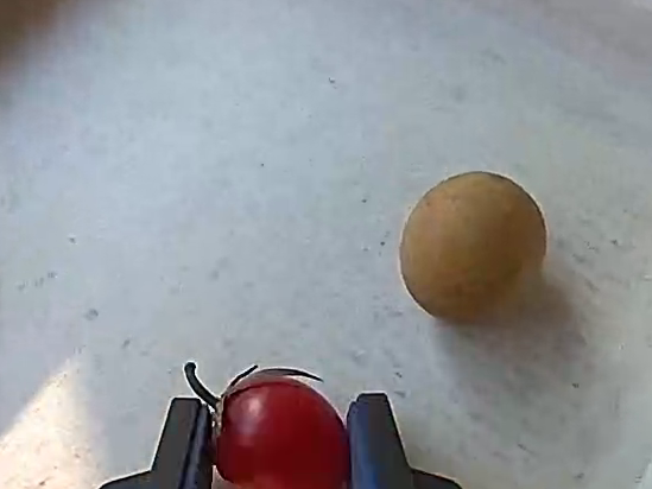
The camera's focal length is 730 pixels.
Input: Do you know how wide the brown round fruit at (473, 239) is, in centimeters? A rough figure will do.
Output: That'd be about 3 centimeters.
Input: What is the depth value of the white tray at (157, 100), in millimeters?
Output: Approximately 168 millimeters.
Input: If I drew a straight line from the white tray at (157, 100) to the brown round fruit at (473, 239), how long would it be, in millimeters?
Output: Close to 85 millimeters.
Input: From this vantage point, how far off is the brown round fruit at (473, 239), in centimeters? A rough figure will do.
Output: The brown round fruit at (473, 239) sits about 12 centimeters away.
